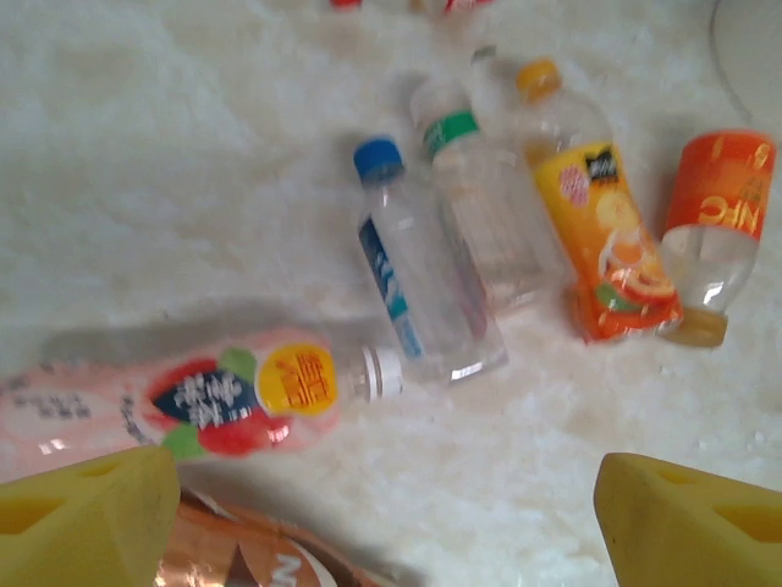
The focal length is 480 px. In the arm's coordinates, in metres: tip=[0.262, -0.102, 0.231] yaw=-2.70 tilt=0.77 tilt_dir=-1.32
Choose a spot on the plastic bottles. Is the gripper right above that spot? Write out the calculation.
Plastic bottles: at (428, 287)
Where the gripper would land: (323, 454)
Gap right in the picture ≈ 0.055 m
Gap up in the picture ≈ 0.096 m
Picture right, in the arm's axes = (cos(yaw), sin(yaw)) = (cos(-2.70), sin(-2.70)) = (-0.904, -0.427)
Picture up, in the arm's axes = (-sin(yaw), cos(yaw)) = (0.427, -0.904)
Move = gap right * picture right + gap up * picture up = 0.055 * (-0.904, -0.427) + 0.096 * (0.427, -0.904) = (-0.009, -0.110) m
Target = tip + move = (0.262, -0.102) + (-0.009, -0.110) = (0.253, -0.212) m
Distance to move = sqrt((-0.009)^2 + (-0.110)^2) = 0.110 m
Lined up (within 0.02 m)? 0.110 >= 0.02, so no
